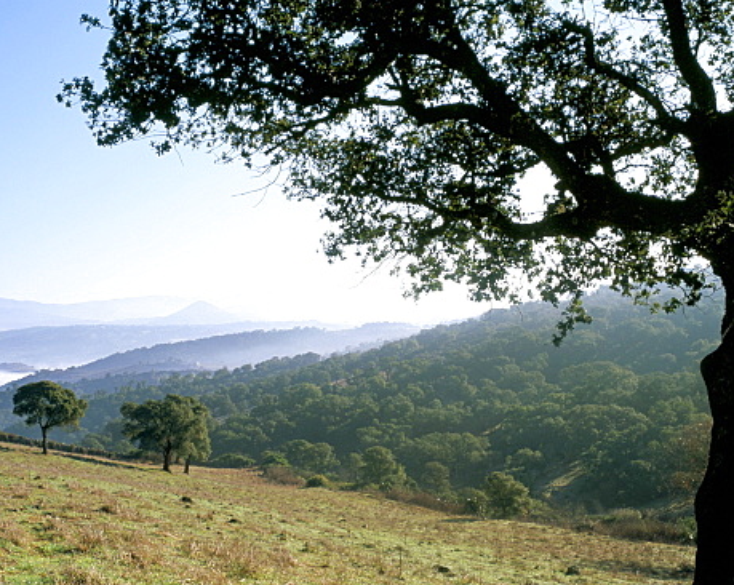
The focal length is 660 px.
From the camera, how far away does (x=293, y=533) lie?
19199mm

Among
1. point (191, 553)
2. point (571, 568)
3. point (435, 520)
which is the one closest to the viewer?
point (191, 553)

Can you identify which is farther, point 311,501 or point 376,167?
point 311,501

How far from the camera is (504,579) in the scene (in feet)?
52.9

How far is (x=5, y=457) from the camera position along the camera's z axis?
1452 inches

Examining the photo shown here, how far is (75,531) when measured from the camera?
1192cm

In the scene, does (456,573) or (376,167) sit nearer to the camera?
(376,167)

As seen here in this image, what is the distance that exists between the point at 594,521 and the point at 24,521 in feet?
147

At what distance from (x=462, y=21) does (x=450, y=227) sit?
3.01 metres

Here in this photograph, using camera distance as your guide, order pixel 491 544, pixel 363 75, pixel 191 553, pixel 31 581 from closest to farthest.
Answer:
pixel 31 581 < pixel 363 75 < pixel 191 553 < pixel 491 544

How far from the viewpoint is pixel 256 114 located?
9906mm

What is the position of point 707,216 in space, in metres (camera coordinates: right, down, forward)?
(3.82, -0.82, 7.83)

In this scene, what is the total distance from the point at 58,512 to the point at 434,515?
31920mm

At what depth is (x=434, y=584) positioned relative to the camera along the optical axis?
44.0ft

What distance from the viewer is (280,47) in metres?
9.46

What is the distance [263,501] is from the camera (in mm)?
32721

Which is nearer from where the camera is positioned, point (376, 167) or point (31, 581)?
point (31, 581)

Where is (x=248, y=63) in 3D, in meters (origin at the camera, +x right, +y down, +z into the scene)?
(-1.73, -3.21, 9.49)

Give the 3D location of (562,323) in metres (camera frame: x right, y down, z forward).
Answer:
(3.54, 0.64, 12.42)

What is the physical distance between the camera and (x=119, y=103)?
9.95 m

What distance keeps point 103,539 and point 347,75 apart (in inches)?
349

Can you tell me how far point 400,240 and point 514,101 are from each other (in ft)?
9.90

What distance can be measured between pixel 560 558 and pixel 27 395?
4971 cm
